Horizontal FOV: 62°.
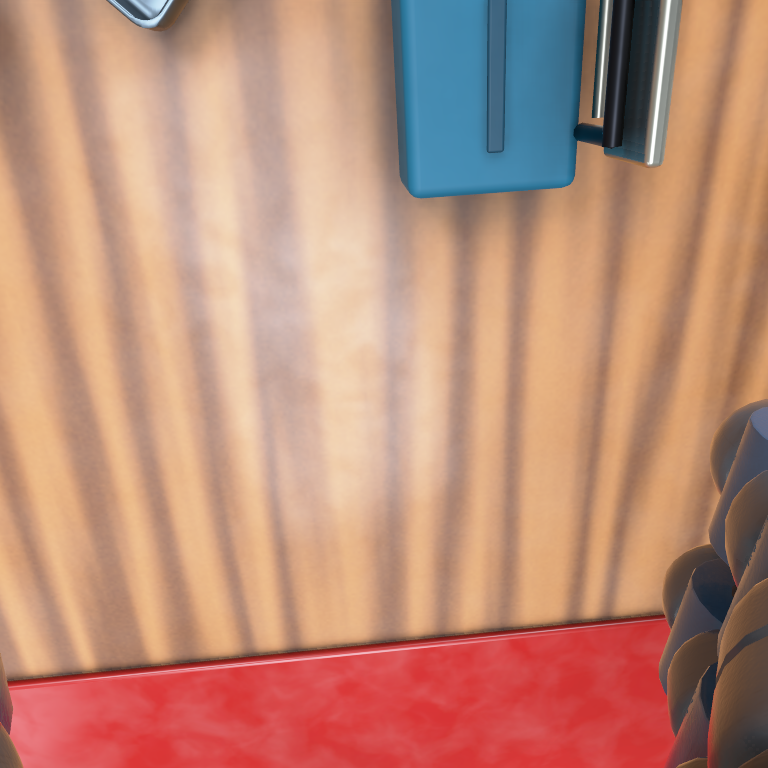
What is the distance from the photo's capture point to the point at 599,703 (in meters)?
0.521

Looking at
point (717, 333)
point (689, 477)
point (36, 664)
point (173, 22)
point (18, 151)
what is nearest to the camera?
point (173, 22)

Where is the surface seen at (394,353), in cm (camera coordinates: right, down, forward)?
(0.6, -1.8, 38.6)

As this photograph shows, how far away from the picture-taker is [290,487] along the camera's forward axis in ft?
1.380

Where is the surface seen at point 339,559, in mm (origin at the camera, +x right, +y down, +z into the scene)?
(-31, 123, 449)

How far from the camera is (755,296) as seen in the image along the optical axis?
38.7cm

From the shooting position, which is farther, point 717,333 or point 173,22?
point 717,333

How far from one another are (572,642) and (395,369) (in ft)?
0.873

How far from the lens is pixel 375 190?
34.4 cm

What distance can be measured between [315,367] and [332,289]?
0.163 feet

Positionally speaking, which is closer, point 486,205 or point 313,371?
point 486,205

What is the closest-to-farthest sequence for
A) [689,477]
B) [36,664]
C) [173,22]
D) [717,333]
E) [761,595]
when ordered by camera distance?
[761,595] < [173,22] < [717,333] < [689,477] < [36,664]

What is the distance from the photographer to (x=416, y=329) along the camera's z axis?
0.380 m

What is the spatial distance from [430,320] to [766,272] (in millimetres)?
201

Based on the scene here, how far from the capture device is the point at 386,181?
34.3cm

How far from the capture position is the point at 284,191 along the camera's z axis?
341 mm

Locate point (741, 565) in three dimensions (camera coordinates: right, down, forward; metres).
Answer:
(0.047, 0.024, 0.084)

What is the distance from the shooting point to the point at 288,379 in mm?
388

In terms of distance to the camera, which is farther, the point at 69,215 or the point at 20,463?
the point at 20,463

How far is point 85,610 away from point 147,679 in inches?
2.83

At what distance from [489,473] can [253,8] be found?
0.298 metres

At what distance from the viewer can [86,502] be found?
0.414m

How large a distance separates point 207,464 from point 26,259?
156mm
